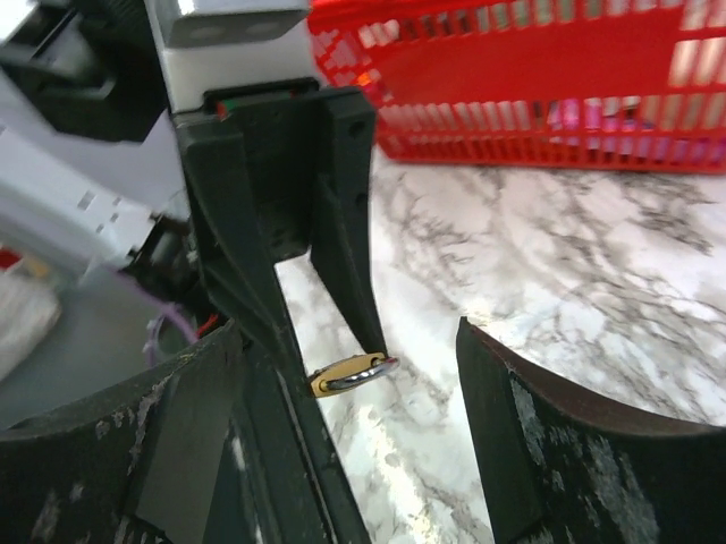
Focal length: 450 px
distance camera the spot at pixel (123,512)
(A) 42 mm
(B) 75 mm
B
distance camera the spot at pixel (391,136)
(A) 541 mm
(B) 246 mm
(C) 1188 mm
A
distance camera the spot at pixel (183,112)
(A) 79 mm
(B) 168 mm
B
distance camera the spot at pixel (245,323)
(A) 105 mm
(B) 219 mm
B
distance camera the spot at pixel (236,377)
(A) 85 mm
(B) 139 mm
B
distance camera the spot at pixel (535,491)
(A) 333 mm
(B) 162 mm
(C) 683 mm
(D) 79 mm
D
